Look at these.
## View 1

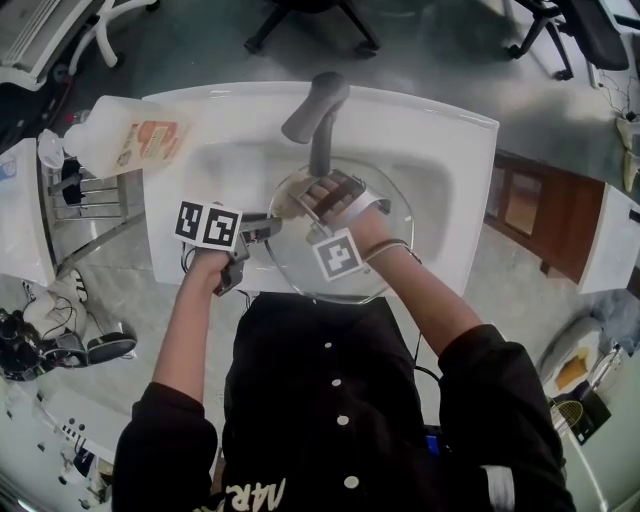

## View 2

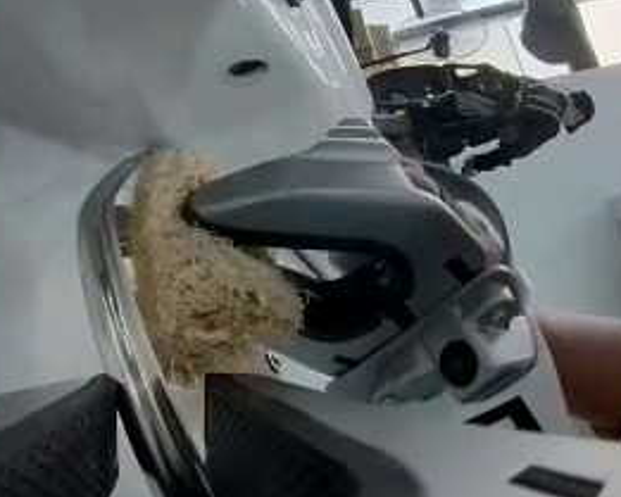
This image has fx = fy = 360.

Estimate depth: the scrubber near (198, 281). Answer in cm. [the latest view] 10.1
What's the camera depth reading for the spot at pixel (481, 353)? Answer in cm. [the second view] 14.3
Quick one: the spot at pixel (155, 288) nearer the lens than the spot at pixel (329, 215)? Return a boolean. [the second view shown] True
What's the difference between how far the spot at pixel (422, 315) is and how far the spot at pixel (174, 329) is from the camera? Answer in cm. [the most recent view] 5.5
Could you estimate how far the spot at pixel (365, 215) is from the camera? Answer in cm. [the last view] 12.0
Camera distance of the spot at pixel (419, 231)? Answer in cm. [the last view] 12.8
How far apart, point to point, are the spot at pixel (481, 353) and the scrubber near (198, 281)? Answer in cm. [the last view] 11.0
